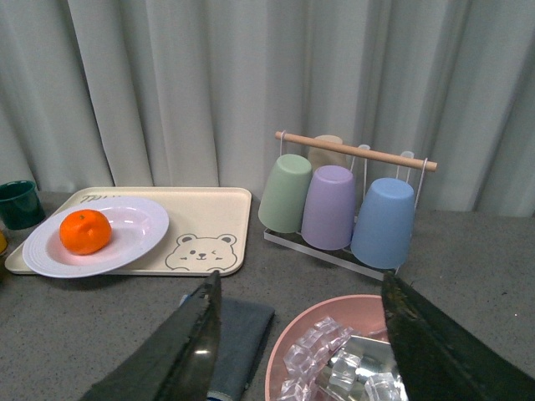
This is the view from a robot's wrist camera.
I need to center on the cup rack at x=343, y=258. Shift left or right?
right

Where does the pink bowl at x=361, y=312 lie vertically with respect to the gripper's line of approach, according to the wrist camera?
down by 0.199 m

How far apart are the jaw tips and the grey cloth at x=246, y=321?
0.336 m

To get my fingers lined up with the pink bowl at x=361, y=312, which way and how far do I move sideways?
right by 0.088 m

Report the distance the cup rack at x=343, y=258 lies ahead of the fingertips along the gripper's heading.
0.338 m

